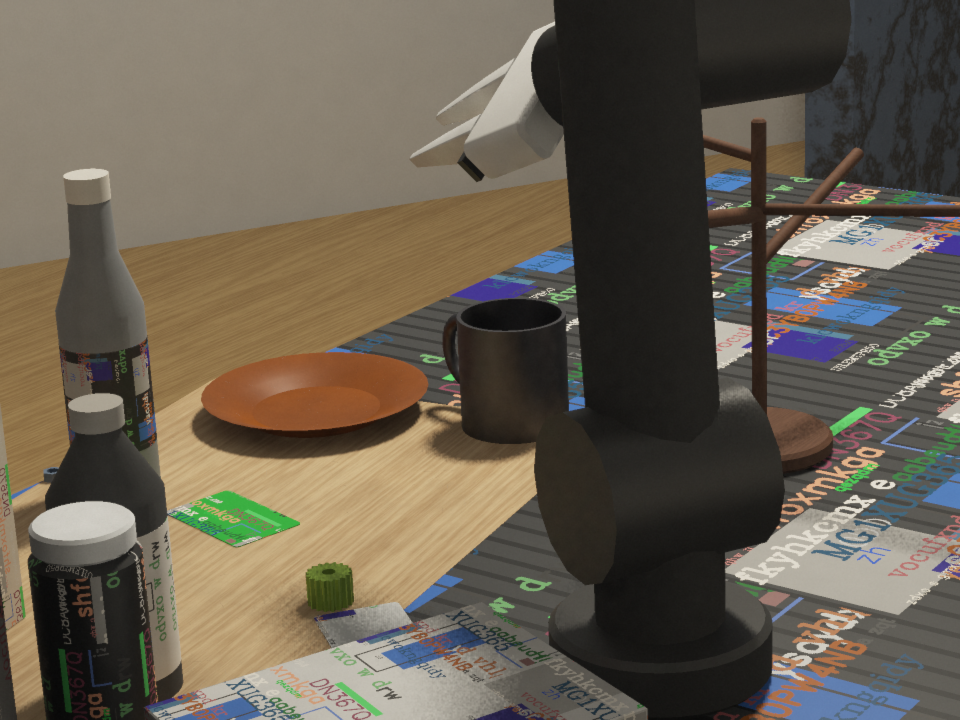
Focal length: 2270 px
### Quick one: depth of the mug seen at x=508, y=367? Roughly is fine. Answer in a sentence.
The camera is separated from the mug seen at x=508, y=367 by 1.6 meters.

### I'd like the distance from the camera to the plate seen at x=314, y=393. Roughly is fine. Answer in a sentence.
The plate seen at x=314, y=393 has a depth from the camera of 1.8 meters.

### Which of the surface at x=709, y=46 or the surface at x=101, y=363 is the shorter distance from the camera? Answer in a sentence.
Of the two, the surface at x=709, y=46 and the surface at x=101, y=363, the one nearest the camera is the surface at x=709, y=46.

### For this image, determine the depth of the card seen at x=232, y=518. Roughly is fine. Answer in a sentence.
From where the picture was taken, the card seen at x=232, y=518 is about 1.5 meters away.

### How much farther off is the surface at x=825, y=113 than the surface at x=440, y=669? Roughly is fine. Answer in a sentence.
From the viewpoint, the surface at x=825, y=113 is farther than the surface at x=440, y=669 by approximately 3.0 meters.

### Let me know the depth of the gear seen at x=329, y=587. Roughly is fine. Answer in a sentence.
The range from the camera to the gear seen at x=329, y=587 is 1.4 meters.

### How far is the plate seen at x=314, y=393 away from the mug seen at x=508, y=367? Roughly is fine. Answer in a sentence.
The vector from the plate seen at x=314, y=393 to the mug seen at x=508, y=367 has a length of 0.2 meters.

